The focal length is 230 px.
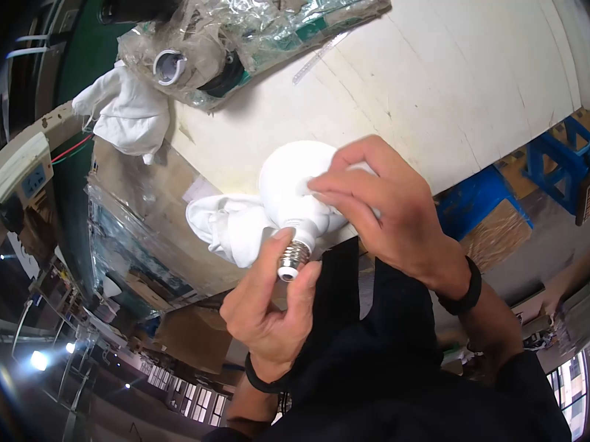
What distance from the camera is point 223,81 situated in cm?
17.2

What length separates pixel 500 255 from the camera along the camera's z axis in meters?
0.50

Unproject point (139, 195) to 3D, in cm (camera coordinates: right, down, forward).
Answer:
(-29.1, -4.5, 34.7)

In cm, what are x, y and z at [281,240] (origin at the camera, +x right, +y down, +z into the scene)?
(-1.0, 1.4, 16.9)

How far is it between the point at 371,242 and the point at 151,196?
357mm

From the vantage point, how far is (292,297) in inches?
6.65

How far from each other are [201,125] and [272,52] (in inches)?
4.94

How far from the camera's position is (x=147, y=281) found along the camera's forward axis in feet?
1.83

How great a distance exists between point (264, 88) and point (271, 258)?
0.16 meters

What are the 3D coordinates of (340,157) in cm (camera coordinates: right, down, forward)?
(3.6, -5.2, 17.7)

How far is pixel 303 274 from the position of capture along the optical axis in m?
0.16

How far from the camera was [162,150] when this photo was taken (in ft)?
0.89

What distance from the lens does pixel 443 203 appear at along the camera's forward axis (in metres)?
0.56

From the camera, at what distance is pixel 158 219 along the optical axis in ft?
1.24

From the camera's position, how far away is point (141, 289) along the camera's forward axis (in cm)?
60.7

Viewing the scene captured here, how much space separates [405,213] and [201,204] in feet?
0.81
